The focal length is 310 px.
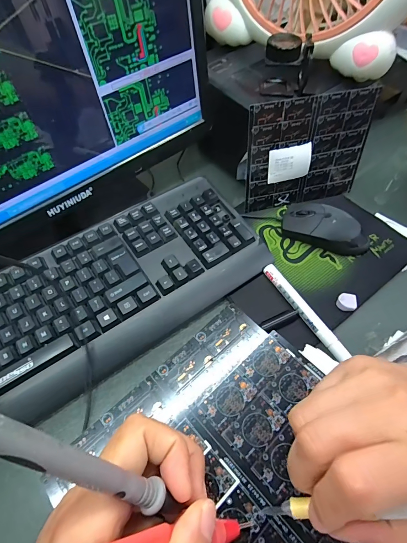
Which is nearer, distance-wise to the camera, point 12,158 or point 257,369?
point 257,369

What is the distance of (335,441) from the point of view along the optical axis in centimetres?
14.5

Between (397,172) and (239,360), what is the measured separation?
0.681m

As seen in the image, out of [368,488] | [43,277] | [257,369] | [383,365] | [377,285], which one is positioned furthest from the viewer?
[377,285]

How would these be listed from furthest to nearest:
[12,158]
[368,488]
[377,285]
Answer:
[377,285]
[12,158]
[368,488]

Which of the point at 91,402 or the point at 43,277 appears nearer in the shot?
the point at 91,402

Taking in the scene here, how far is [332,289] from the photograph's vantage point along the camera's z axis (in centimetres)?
37.6

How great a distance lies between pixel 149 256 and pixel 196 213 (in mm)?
84

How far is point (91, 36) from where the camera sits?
28.1 cm

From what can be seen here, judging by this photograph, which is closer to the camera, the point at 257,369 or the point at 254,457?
the point at 254,457

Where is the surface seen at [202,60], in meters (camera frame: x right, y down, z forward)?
(-0.002, -0.249, 0.367)

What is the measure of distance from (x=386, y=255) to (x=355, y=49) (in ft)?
0.830

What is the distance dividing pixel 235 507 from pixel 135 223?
29.8 cm

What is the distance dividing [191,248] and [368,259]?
0.763 feet

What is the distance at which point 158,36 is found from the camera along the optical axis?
12.60 inches

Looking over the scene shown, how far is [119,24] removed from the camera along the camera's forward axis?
29.1 centimetres

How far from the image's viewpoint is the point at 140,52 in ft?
1.039

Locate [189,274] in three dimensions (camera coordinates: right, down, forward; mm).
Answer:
(-16, 3, 359)

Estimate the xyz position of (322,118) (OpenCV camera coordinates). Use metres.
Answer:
(0.144, -0.185, 0.378)

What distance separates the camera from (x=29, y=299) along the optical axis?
0.327 m

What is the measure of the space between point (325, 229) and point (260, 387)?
0.250m

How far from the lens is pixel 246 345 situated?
23.2 cm

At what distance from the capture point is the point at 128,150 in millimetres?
371
